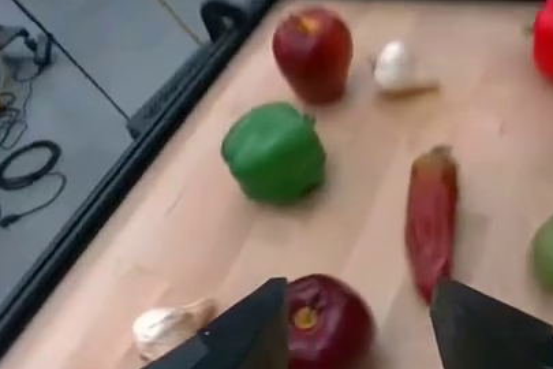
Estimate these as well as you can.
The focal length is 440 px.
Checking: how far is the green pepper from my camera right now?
Estimated at 357 mm.

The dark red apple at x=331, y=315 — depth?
Looks like 254 mm.

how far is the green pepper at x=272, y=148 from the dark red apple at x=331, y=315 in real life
The distance is about 160 mm.

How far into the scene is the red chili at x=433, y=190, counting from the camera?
336 mm, roughly.

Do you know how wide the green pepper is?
76 mm wide.

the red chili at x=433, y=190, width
Somewhere near 36 mm.

